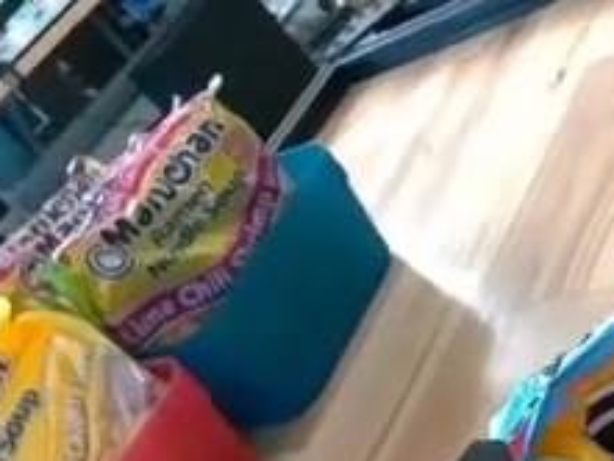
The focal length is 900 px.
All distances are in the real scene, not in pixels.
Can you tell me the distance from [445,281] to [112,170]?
0.597 ft

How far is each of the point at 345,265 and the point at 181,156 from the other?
0.088m

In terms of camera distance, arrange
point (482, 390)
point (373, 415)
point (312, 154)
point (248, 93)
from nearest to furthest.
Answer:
1. point (482, 390)
2. point (373, 415)
3. point (312, 154)
4. point (248, 93)

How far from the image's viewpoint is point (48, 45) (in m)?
3.554

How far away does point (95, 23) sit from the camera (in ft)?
12.830

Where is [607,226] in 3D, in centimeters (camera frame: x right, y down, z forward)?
(12.1, -0.2, 35.3)

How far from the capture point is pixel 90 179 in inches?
20.50

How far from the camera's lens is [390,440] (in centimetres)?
34.8

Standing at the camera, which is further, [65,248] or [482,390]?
[65,248]

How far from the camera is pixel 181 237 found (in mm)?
416

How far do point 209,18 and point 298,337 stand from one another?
10.552 ft

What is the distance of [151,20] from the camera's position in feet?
13.339

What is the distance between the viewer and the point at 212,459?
0.363 m

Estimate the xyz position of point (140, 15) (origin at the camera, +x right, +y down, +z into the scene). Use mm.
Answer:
(-681, -895, 4059)

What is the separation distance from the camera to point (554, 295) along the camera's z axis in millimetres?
342

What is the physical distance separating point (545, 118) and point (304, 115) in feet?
0.816

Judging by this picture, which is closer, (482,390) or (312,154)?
(482,390)

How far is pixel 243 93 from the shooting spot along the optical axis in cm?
353.1

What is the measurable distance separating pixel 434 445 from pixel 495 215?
13.4 centimetres

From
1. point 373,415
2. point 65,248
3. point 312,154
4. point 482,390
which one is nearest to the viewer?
point 482,390

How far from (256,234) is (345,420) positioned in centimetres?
10.3

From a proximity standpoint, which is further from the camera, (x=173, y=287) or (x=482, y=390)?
(x=173, y=287)

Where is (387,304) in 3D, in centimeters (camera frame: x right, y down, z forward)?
(3.9, 3.5, 42.9)
